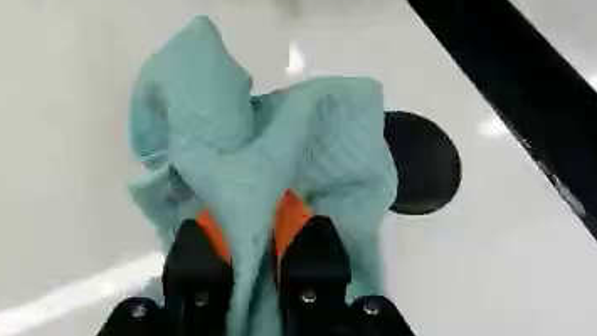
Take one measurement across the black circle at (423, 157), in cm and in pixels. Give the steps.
Physical size ≈ 8.1 cm
Edge pixels: (419, 117), (429, 212)
Size in the image = √((429 − 419)² + (212 − 117)²) = 96 px
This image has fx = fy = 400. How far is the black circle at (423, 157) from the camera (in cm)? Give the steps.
Depth = focal length × physical size ÷ size in the image = 400 × 8.1 ÷ 96 = 33.8 cm
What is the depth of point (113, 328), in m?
0.118
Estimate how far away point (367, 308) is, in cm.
12.4
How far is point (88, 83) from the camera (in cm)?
36.0
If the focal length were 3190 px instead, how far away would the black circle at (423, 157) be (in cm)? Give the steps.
Depth = focal length × physical size ÷ size in the image = 3190 × 8.1 ÷ 96 = 269.2 cm
